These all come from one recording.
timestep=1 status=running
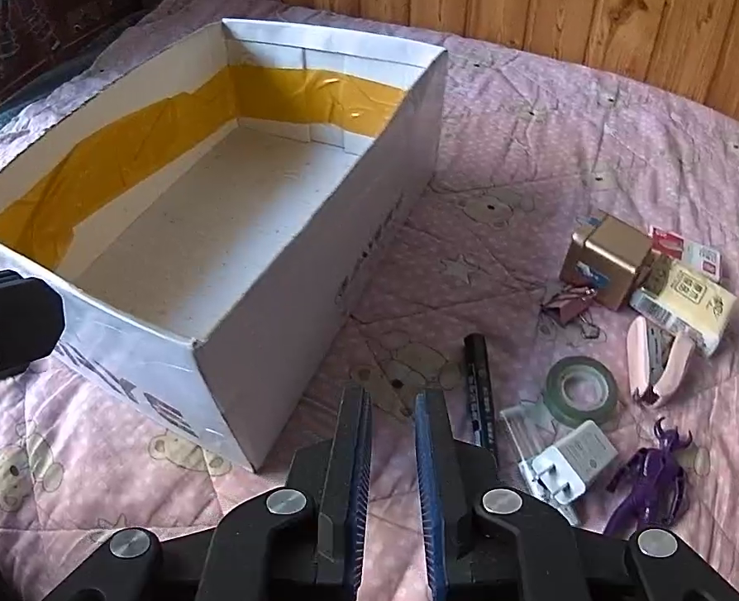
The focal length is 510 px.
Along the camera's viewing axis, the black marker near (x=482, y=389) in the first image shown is 0.292m out.
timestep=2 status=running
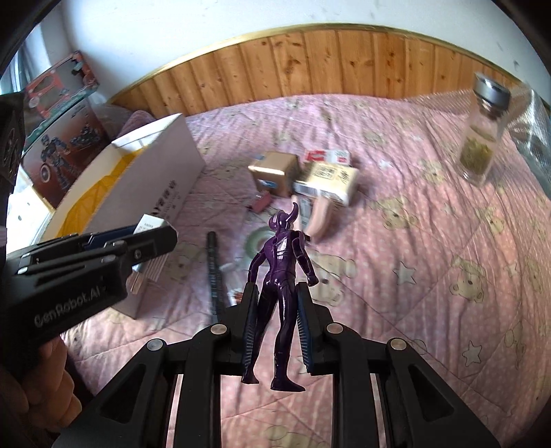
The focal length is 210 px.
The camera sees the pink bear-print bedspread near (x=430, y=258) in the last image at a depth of 0.191m.
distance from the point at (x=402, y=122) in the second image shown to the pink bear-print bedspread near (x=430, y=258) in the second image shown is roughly 0.346m
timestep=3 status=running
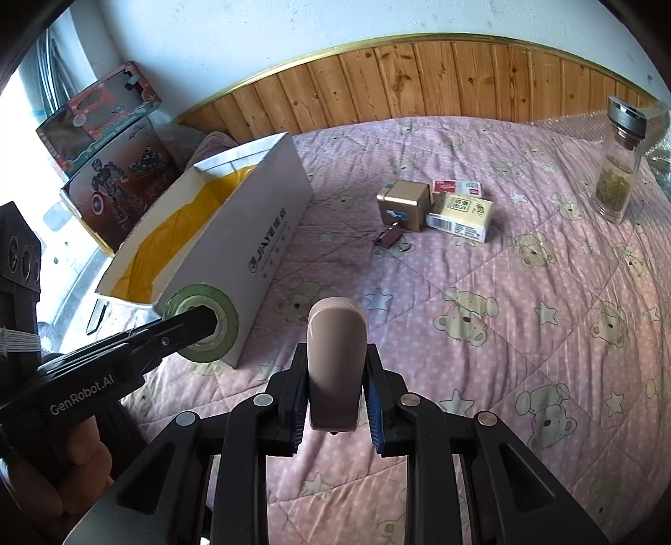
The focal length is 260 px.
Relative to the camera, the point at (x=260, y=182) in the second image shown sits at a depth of 0.284m.
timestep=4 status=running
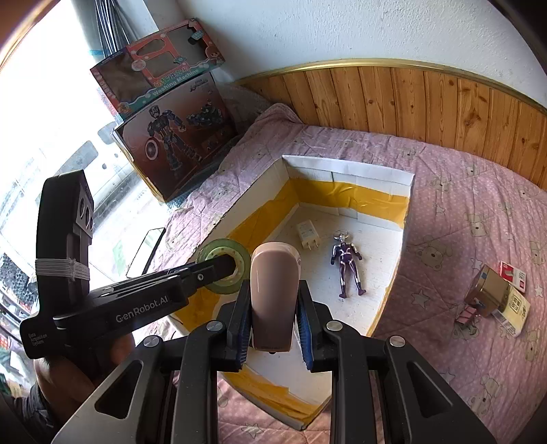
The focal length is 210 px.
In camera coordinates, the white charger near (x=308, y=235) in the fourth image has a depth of 0.349m.
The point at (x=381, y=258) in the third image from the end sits 0.207m from the camera.
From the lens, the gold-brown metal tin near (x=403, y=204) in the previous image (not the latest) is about 0.277m away.
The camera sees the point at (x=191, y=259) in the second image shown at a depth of 0.256m.
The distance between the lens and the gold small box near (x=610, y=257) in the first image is 0.319m.
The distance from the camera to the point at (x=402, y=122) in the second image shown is 0.367m.
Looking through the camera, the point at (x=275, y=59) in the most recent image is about 0.537m away.
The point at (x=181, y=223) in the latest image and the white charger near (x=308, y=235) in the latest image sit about 0.374m from each other.
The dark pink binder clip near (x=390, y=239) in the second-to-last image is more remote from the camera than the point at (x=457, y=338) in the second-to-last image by 0.088m.
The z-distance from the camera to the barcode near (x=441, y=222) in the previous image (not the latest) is 0.279m.
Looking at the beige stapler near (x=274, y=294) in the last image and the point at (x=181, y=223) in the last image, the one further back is the point at (x=181, y=223) in the last image.
